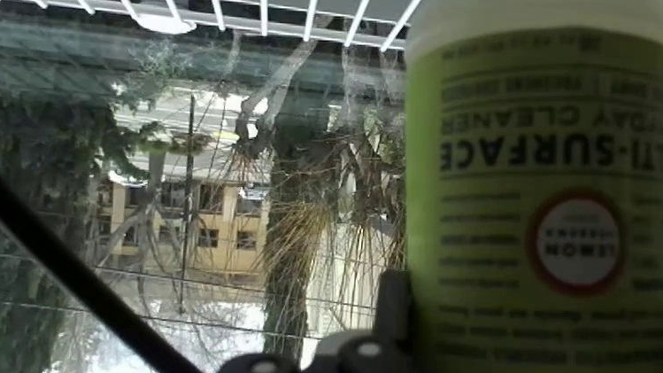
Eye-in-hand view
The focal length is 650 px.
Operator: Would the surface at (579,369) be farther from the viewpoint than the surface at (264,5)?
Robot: no
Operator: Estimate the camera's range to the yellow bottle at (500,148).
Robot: 5.1 inches
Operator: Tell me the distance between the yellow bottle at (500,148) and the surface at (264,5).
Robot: 10.1 inches
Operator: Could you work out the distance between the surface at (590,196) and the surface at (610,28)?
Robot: 1.3 inches
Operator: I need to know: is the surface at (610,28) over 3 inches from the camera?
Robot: yes
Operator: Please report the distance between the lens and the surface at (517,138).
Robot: 5.0 inches
